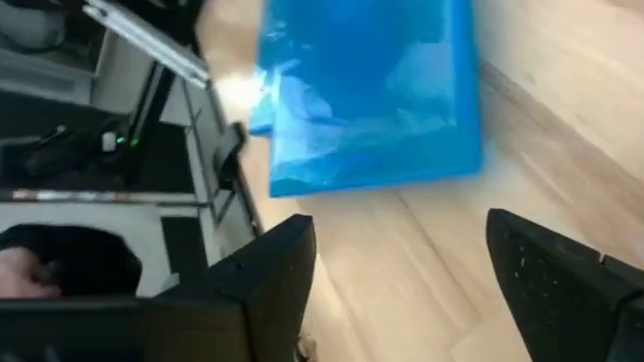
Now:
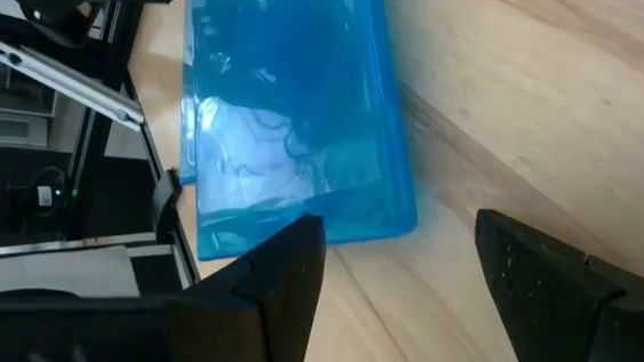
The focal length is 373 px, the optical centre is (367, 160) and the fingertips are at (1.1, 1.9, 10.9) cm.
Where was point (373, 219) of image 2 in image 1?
[441, 160]
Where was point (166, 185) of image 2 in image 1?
[230, 137]
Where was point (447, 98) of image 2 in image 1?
[516, 66]
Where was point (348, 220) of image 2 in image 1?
[417, 161]
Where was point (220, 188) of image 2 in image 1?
[296, 134]
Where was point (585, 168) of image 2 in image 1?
[637, 127]
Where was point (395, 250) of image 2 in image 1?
[459, 193]
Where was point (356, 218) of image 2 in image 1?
[425, 159]
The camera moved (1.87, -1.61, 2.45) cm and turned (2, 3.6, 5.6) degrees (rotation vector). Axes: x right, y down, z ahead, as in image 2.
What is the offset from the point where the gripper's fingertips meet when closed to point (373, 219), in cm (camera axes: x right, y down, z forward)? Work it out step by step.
Match in image 1: (441, 160)
Lens distortion: small
Corrected for the turn = (441, 160) rotated by (-2, -3.6, -5.6) degrees = (417, 167)
Shift in y = 167 - 219 = -52 px
Pixels from centre = 167 - 160 = 7 px
Depth = (focal length * move down - pixels from centre * move ahead) / shift = (373 * (-1.61) - 7 * 2.45) / (-52) = (-600.53 - 17.15) / (-52) = -617.68 / (-52) = 11.9 cm
Right of the camera = (x - centre x) * depth / focal length = (373 - 367) * 11.9 / 373 = 0.2 cm
Down from the camera = (y - centre y) * depth / focal length = (219 - 160) * 11.9 / 373 = 1.9 cm
From the fingertips = (right, down, depth) - fingertips = (0.2, 1.9, 11.9) - (1.1, 1.9, 10.9) = (-0.9, 0.0, 1.0) cm
Would the fingertips close on that exact spot? maybe
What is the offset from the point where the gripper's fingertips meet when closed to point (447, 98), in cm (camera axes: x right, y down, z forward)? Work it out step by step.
Match in image 1: (516, 66)
Lens distortion: small
Corrected for the turn = (516, 66) rotated by (-2, -3.6, -5.6) degrees = (479, 69)
Shift in x = 479 - 447 = 32 px
Pixels from centre = 479 - 367 = 112 px
Depth = (focal length * move right - pixels from centre * move ahead) / shift = (373 * 1.87 - 112 * 2.45) / 32 = (697.51 - 274.4) / 32 = 423.11 / 32 = 13.2 cm
Right of the camera = (x - centre x) * depth / focal length = (447 - 367) * 13.2 / 373 = 2.8 cm
Down from the camera = (y - centre y) * depth / focal length = (98 - 160) * 13.2 / 373 = -2.2 cm
From the fingertips = (right, down, depth) - fingertips = (2.8, -2.2, 13.2) - (1.1, 1.9, 10.9) = (1.7, -4.1, 2.3) cm
Would the fingertips close on that exact spot? no
